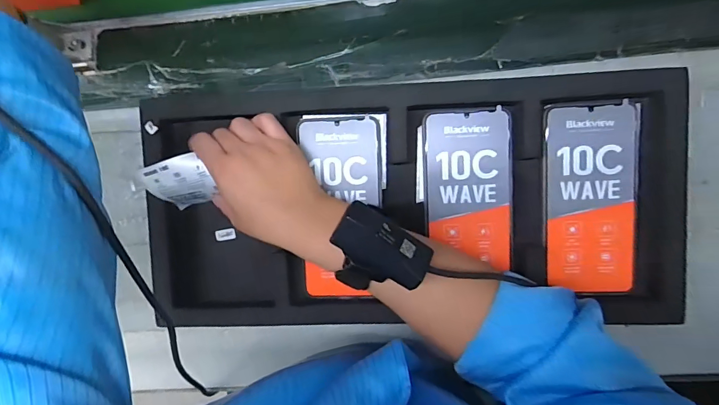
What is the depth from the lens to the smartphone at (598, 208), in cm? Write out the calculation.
Opposite edges: (594, 105), (594, 292)
Real span parallel to the image plane ~ 16.8 cm
Apparent span = 292 - 105 = 187 px
Focal length ~ 400 px
Distance = focal length * real span / apparent span = 400 * 16.8 / 187 = 35.9 cm
